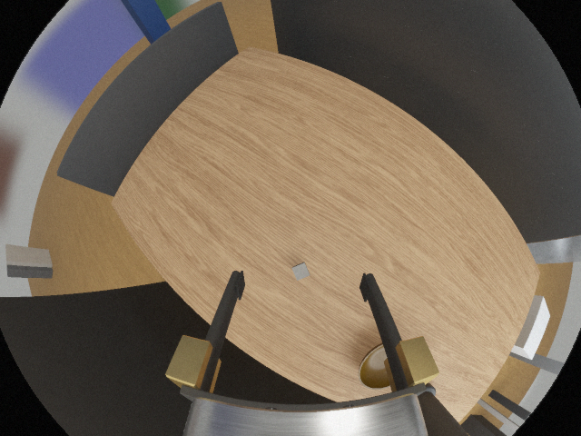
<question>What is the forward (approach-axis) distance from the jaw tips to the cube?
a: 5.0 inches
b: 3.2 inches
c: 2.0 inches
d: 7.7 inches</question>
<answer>b</answer>
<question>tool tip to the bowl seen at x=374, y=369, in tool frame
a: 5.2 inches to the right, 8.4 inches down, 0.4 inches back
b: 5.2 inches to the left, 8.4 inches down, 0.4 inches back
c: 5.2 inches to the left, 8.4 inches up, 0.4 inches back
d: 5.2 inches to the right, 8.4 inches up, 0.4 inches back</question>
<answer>a</answer>
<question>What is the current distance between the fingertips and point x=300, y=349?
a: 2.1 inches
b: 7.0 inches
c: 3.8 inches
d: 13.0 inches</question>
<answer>b</answer>
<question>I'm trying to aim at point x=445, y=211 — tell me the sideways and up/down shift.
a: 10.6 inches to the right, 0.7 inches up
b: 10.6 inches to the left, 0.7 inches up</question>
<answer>a</answer>
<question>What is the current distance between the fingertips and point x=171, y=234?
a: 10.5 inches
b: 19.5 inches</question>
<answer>a</answer>
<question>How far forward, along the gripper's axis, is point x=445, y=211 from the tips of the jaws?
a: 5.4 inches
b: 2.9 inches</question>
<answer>a</answer>
